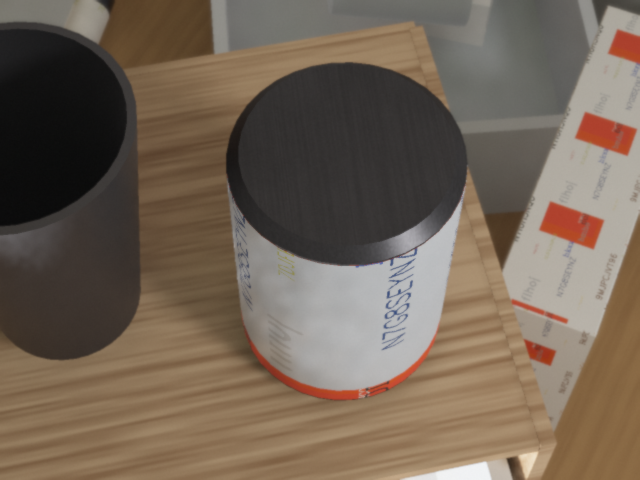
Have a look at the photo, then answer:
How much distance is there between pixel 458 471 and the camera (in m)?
0.56

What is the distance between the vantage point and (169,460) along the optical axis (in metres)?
0.46

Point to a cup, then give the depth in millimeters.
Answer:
[47, 169], 467 millimeters

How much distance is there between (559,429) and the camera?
3.169 feet

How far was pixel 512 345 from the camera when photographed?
1.570 feet

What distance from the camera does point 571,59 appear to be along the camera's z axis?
3.454 ft

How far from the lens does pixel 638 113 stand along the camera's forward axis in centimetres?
72.5

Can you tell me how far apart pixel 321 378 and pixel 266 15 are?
0.76 m

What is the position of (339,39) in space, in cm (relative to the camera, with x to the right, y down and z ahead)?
(0.8, -8.6, 55.1)

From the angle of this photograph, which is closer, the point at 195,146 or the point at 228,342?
the point at 228,342

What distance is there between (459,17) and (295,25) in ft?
0.57

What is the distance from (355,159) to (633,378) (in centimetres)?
65.4

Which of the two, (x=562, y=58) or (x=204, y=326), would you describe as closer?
(x=204, y=326)

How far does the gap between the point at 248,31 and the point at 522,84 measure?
247 millimetres

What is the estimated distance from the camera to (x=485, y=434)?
1.515 feet

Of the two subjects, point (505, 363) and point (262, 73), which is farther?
point (262, 73)

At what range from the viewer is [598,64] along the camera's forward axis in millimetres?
743

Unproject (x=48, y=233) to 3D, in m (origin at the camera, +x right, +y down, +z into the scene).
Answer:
(-0.080, -0.002, 0.378)
